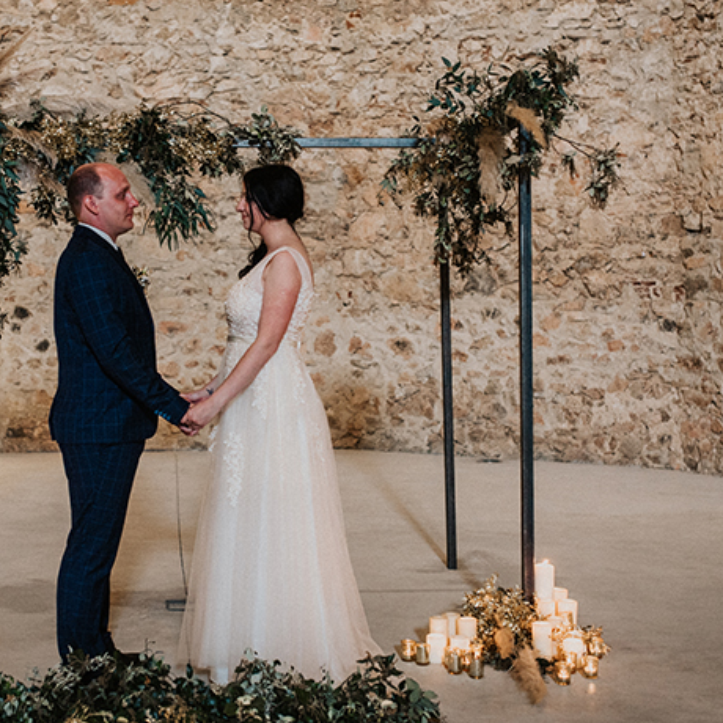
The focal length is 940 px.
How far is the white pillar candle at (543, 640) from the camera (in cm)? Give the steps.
Endpoints: (542, 620), (545, 659)
True span ≈ 13.0 cm
Apparent span = √((545 - 542)² + (659 - 620)²) = 39 px
Depth = focal length × true span / apparent span = 940 × 13.0 / 39 = 313.3 cm
